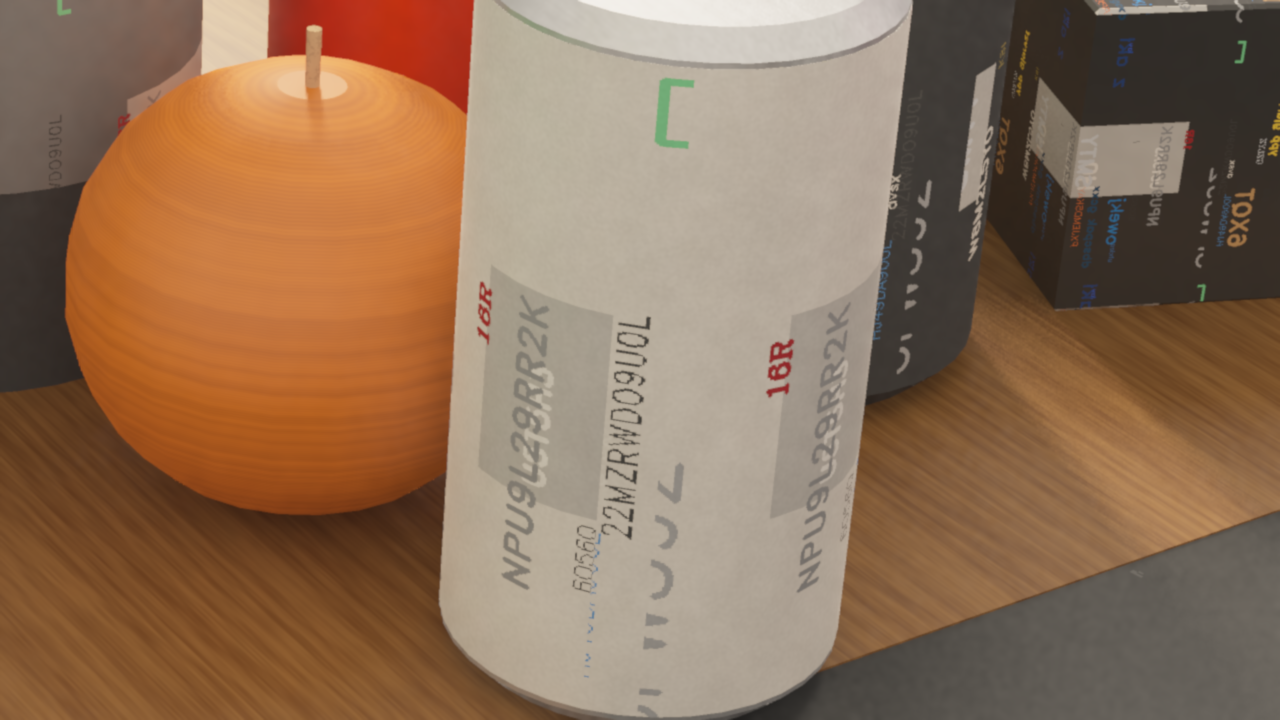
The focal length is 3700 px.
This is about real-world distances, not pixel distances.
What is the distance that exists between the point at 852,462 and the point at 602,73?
8.8cm

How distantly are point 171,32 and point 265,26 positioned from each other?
160mm

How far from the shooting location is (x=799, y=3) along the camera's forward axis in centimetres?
54.2

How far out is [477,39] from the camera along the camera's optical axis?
0.556 metres

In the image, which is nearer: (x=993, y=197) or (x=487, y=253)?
(x=487, y=253)

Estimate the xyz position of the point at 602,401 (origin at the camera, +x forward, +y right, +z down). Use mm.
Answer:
(559, -6, 6)

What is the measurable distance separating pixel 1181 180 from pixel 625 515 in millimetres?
197

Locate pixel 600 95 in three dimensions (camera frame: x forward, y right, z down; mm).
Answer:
(537, -6, -38)

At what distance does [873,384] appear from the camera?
680mm

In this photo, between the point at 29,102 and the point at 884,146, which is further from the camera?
the point at 29,102

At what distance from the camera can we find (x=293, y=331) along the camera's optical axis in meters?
0.595

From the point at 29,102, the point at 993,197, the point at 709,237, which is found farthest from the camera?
the point at 993,197

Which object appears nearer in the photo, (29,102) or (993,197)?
(29,102)

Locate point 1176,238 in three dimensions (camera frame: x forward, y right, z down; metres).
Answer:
(0.728, 0.105, -0.024)

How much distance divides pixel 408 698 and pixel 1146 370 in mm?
186

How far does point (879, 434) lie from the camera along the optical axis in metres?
0.681

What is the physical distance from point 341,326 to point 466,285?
3.1 cm

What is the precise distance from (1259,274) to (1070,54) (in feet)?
0.207

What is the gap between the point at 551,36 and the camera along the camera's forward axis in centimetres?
53.8

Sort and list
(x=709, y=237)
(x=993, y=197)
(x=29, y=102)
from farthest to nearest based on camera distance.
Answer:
(x=993, y=197)
(x=29, y=102)
(x=709, y=237)

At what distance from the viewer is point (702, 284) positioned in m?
0.548

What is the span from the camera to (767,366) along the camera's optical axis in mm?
559

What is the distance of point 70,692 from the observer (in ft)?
1.928
